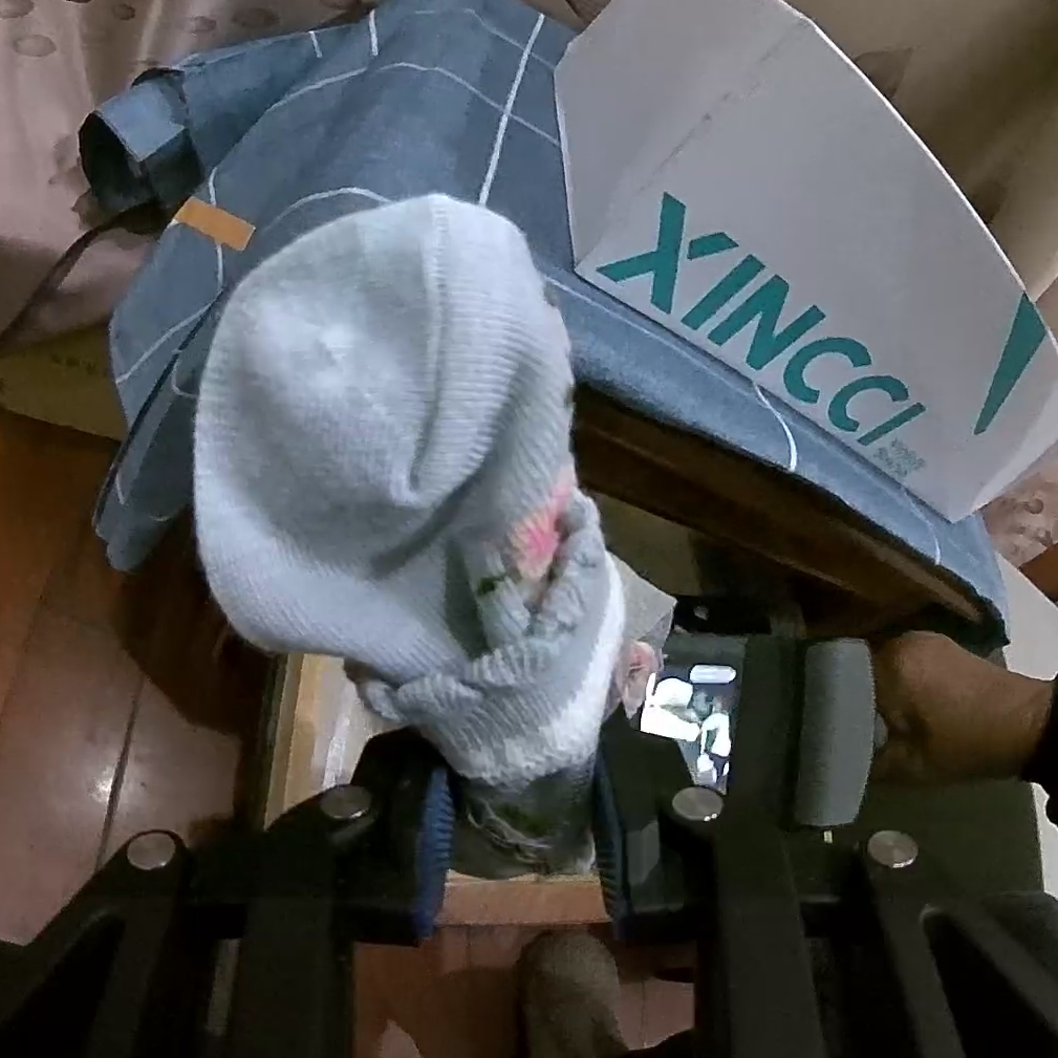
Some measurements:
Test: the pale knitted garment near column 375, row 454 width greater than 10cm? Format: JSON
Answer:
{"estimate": false}
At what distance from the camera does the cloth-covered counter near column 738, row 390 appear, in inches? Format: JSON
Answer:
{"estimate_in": 8.7}
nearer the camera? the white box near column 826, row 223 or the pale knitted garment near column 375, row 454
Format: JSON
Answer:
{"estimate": "pale knitted garment"}
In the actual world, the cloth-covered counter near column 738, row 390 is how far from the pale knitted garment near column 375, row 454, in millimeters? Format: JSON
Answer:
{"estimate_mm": 182}
